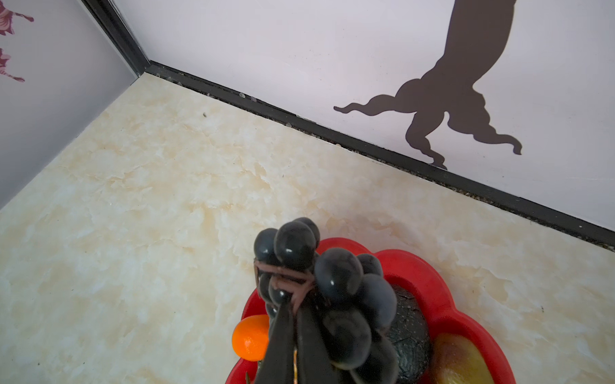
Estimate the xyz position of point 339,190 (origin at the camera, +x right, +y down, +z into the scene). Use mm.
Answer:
(45, -3, 341)

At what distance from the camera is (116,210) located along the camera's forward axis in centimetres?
32.9

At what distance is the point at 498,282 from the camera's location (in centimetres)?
29.1

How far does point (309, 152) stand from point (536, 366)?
13.63 inches

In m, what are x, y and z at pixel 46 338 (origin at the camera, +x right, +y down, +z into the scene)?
(-0.313, 0.164, 0.264)

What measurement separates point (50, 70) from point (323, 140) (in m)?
0.49

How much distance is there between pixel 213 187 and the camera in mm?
343

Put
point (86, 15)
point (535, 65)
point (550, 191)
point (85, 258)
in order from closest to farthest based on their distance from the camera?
point (535, 65)
point (85, 258)
point (550, 191)
point (86, 15)

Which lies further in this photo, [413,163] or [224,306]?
[413,163]

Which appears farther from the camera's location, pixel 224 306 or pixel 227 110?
pixel 227 110

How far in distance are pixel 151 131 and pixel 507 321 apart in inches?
22.20

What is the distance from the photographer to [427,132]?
34.1cm

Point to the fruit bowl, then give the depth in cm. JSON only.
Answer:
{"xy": [437, 287], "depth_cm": 24.3}

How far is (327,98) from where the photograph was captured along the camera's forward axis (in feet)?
1.21

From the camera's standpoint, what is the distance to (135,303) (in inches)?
11.01

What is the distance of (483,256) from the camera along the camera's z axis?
30.3 centimetres

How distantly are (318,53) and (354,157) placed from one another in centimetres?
15.0

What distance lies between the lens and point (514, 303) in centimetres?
28.2
